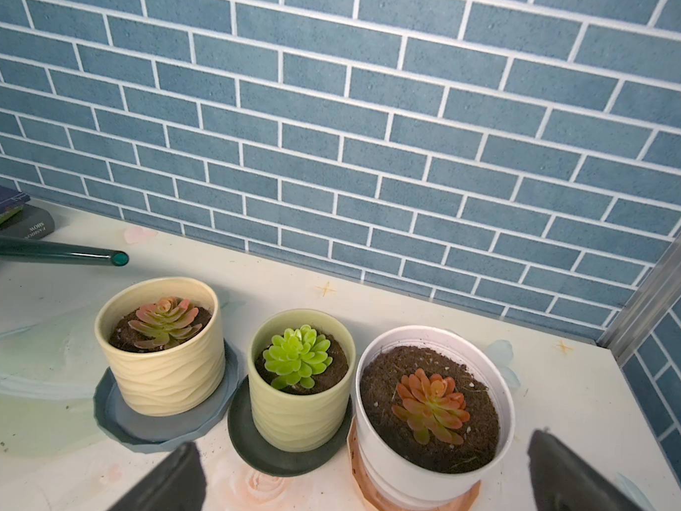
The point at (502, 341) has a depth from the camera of 0.50 m.
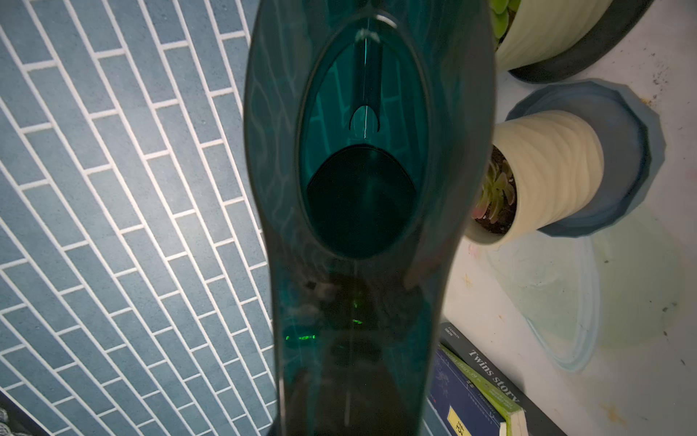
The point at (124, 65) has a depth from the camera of 0.34 m.
